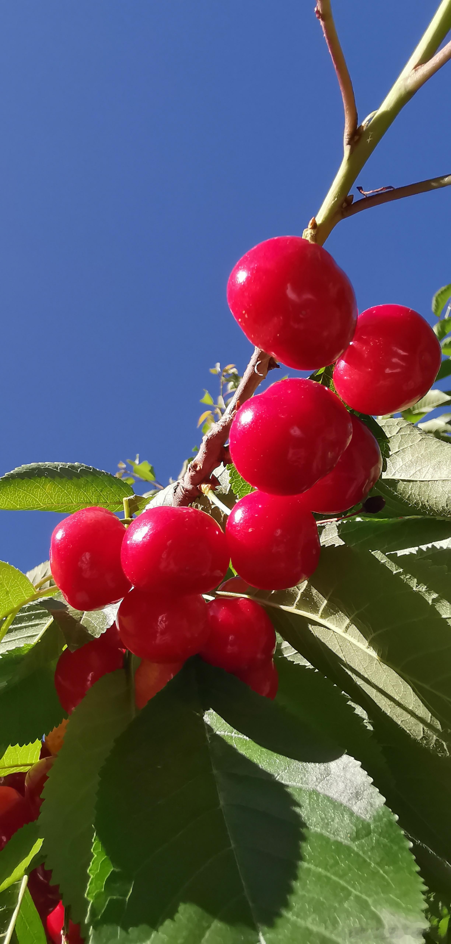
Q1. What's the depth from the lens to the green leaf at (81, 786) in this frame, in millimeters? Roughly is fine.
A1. About 142 mm

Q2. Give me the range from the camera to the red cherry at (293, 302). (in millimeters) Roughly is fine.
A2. About 130 mm

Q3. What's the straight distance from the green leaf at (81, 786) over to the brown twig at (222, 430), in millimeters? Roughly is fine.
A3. About 79 mm

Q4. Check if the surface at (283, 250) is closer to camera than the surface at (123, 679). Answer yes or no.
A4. Yes

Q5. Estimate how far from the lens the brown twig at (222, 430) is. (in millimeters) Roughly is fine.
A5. About 164 mm

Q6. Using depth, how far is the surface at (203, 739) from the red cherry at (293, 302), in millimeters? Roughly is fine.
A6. About 82 mm

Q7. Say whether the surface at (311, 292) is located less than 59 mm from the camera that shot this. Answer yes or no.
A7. No

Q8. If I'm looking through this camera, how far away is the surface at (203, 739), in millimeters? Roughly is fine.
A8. About 137 mm

